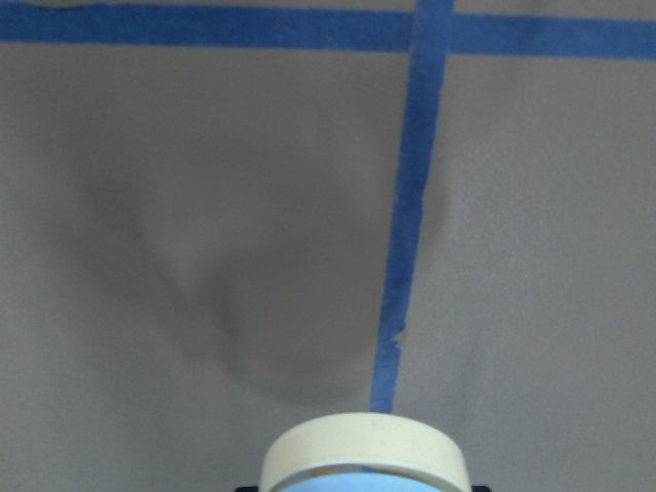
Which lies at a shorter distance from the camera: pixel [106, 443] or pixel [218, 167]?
Pixel [218, 167].
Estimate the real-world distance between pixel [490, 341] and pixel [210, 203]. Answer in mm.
114 mm.
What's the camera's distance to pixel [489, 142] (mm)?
139 mm.
